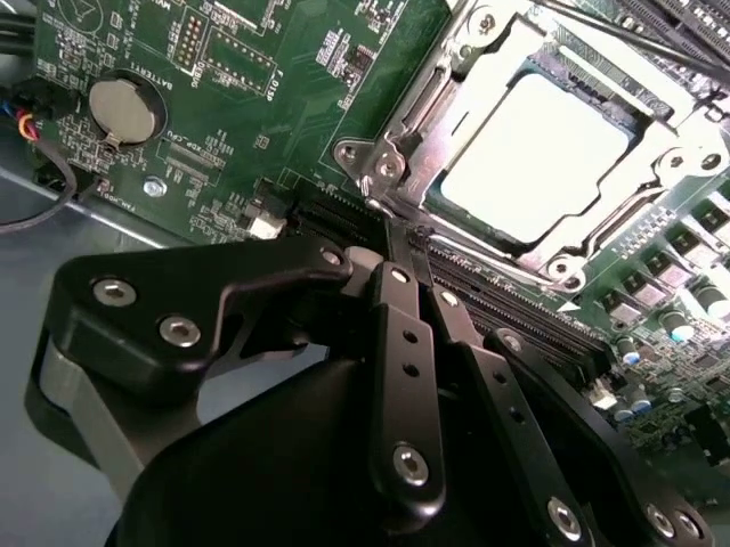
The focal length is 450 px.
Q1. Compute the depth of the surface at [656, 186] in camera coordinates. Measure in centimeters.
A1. 13.6 cm

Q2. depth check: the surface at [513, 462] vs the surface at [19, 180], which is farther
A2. The surface at [19, 180]

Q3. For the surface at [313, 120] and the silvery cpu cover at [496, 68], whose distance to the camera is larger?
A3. The surface at [313, 120]

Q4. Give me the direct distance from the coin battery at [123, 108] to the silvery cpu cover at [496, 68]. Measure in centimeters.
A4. 10.9 cm

